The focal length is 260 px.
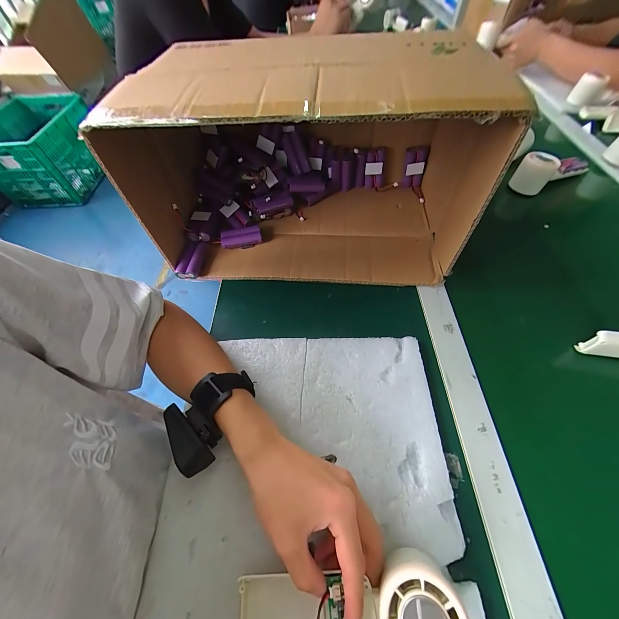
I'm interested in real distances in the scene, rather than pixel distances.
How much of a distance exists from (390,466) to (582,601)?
453 millimetres

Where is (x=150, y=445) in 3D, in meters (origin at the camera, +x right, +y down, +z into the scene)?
(-0.157, 0.134, 0.262)

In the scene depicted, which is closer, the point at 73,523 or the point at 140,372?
the point at 73,523

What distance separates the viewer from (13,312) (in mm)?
173

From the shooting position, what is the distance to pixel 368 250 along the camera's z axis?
0.450 metres

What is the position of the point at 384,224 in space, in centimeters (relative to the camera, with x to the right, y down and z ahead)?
(13.0, -14.8, 46.0)

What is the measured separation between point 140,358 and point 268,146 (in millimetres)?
387

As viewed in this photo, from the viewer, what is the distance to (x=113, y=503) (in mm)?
202

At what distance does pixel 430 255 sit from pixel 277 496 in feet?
1.294

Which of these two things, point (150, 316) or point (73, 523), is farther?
point (150, 316)

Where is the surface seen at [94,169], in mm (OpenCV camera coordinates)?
(-1440, -936, 1774)

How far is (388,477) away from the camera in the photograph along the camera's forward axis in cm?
26.0

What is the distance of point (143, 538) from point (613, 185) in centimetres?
101.1

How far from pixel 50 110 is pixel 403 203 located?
2522 millimetres

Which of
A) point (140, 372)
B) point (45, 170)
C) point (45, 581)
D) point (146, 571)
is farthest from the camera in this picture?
point (45, 170)

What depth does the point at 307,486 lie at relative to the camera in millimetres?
203

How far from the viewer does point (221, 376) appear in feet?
0.875

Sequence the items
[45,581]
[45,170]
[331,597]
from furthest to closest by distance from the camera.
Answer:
[45,170] → [331,597] → [45,581]

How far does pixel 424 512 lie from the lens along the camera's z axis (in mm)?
243

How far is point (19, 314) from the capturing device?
6.96 inches

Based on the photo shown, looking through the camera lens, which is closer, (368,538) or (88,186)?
(368,538)

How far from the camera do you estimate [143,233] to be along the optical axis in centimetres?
182.4

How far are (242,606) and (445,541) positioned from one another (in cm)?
17.6
